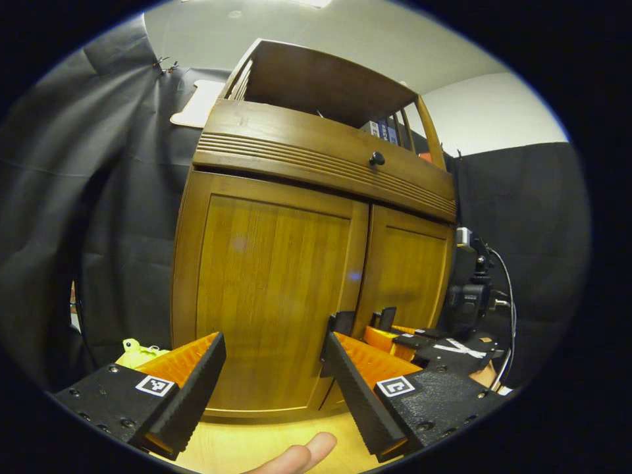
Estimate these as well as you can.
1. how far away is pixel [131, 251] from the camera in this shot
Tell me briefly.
The camera is 45.5cm from pixel [131, 251].
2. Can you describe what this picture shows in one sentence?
A wide-angle view shows a wooden cabinet with two doors and a drawer in front of dark hanging fabric, with black and orange gripper jaws in the foreground and fingertips at the bottom edge.
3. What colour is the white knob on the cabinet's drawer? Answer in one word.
Black
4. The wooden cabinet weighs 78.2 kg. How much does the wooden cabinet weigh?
The wooden cabinet weighs 78.2 kg.
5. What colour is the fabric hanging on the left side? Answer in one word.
Black
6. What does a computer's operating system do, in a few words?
Manages hardware and runs programs
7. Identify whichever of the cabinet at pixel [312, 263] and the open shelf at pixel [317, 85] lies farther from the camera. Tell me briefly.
The open shelf.
